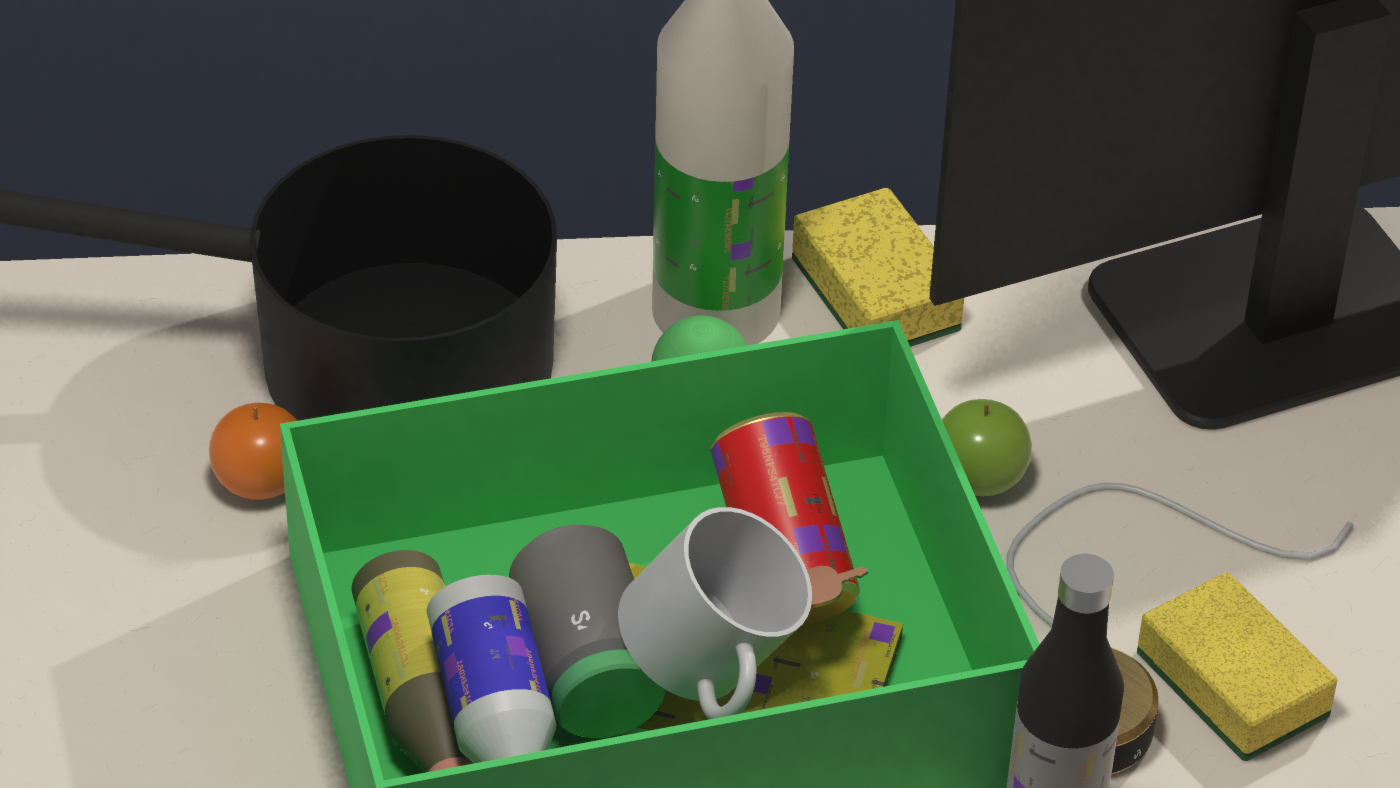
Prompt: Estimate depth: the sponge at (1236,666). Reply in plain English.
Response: Maybe 2.38 metres.

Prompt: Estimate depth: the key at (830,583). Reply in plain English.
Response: Maybe 2.35 metres.

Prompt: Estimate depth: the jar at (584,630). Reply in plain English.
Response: Maybe 2.32 metres.

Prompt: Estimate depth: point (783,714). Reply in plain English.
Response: Maybe 2.23 metres.

